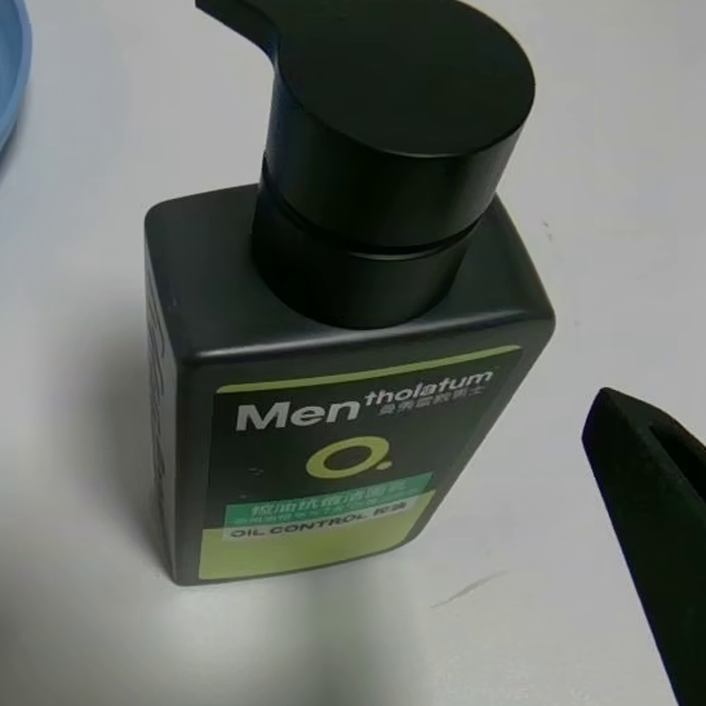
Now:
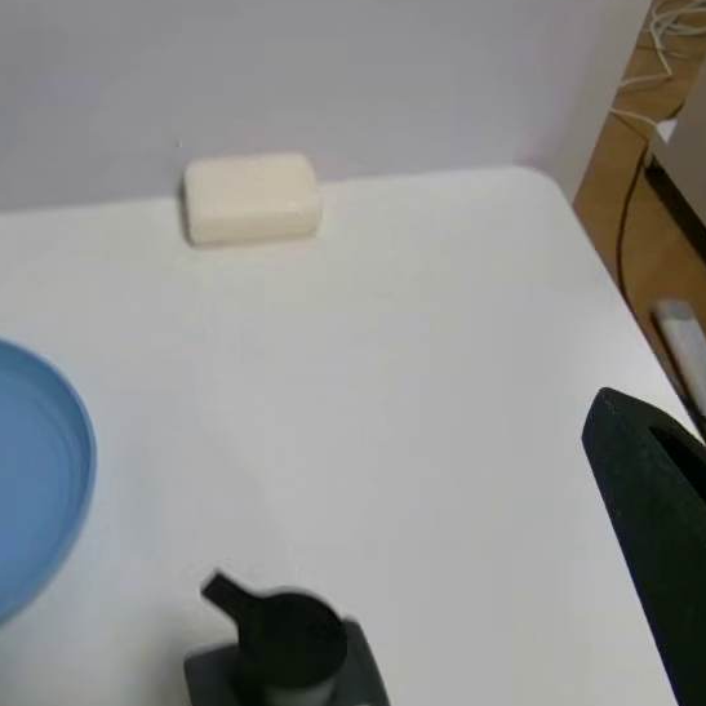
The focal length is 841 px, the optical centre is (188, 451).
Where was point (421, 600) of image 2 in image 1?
hidden
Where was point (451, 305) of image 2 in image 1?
out of view
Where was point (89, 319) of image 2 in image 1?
out of view
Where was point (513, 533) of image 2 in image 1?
[650, 227]
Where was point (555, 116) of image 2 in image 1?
out of view
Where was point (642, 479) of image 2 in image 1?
on the gripper
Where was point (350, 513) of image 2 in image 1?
hidden
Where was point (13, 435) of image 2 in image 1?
out of view
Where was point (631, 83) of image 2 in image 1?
out of view
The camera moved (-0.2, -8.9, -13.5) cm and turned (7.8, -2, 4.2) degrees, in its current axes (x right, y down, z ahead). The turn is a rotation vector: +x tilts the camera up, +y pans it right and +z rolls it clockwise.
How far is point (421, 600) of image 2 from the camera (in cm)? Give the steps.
In image 1: hidden, so can't triangulate
Depth by eye ≈ 39.6 cm
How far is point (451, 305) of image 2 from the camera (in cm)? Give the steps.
In image 1: out of view, so can't triangulate
Depth by eye ≈ 51.0 cm
